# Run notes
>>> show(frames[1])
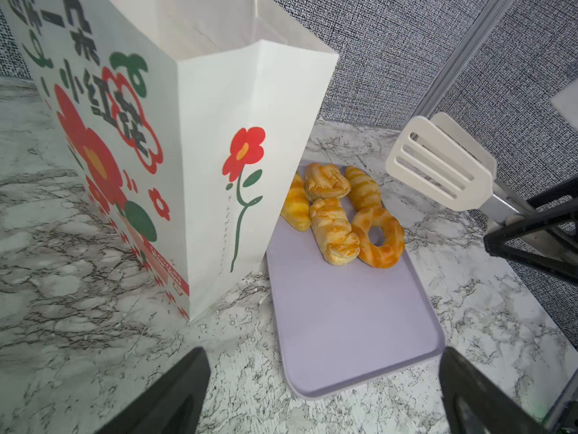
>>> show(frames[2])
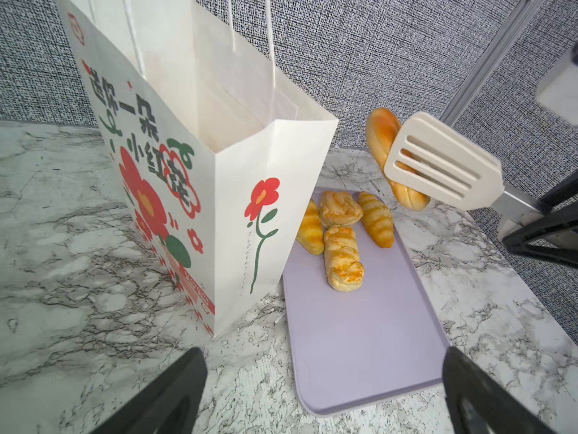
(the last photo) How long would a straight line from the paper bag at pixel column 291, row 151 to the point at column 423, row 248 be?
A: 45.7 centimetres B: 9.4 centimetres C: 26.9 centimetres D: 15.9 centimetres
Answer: A: 45.7 centimetres
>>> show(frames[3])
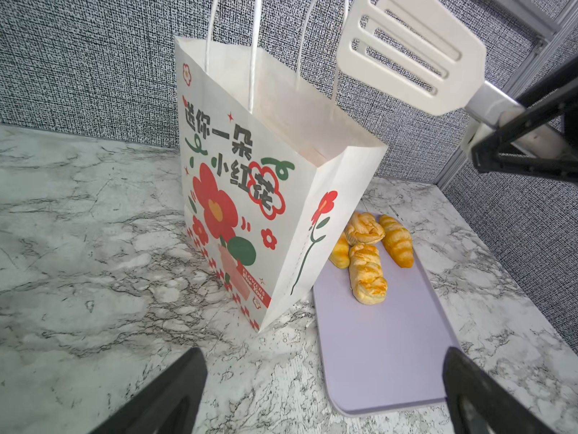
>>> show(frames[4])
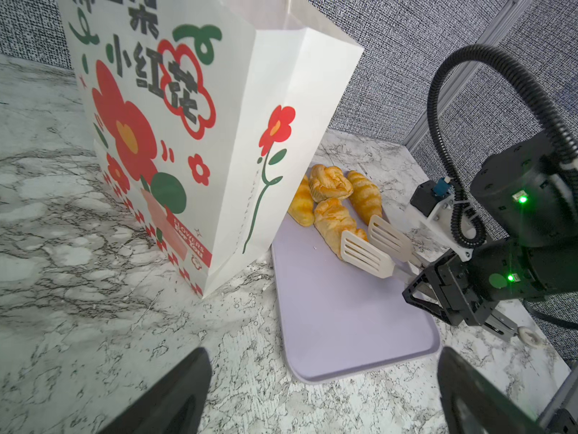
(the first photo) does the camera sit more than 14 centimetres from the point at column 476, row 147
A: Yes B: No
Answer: A: Yes
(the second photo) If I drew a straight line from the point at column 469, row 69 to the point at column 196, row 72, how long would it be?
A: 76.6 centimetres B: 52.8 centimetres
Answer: A: 76.6 centimetres
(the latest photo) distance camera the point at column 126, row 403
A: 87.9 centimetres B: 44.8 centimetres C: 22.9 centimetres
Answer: C: 22.9 centimetres
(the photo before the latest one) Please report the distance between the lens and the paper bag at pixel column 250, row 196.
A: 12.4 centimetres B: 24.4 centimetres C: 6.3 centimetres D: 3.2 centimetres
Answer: B: 24.4 centimetres
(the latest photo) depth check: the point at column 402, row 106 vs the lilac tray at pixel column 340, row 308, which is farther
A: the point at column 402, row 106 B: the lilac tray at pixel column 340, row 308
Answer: A: the point at column 402, row 106
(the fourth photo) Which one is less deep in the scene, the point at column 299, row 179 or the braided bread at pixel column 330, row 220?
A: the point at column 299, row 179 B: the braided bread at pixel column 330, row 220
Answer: A: the point at column 299, row 179
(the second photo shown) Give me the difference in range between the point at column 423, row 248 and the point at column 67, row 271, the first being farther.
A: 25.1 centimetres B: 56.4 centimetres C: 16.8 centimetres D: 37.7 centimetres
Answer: C: 16.8 centimetres
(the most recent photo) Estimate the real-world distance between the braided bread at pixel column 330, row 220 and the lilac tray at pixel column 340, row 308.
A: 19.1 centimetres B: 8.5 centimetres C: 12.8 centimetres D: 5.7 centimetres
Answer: C: 12.8 centimetres
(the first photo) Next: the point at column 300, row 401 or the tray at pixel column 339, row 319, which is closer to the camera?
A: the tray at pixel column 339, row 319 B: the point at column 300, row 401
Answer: B: the point at column 300, row 401
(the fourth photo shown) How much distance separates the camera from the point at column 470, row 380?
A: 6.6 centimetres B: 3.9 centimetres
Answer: A: 6.6 centimetres
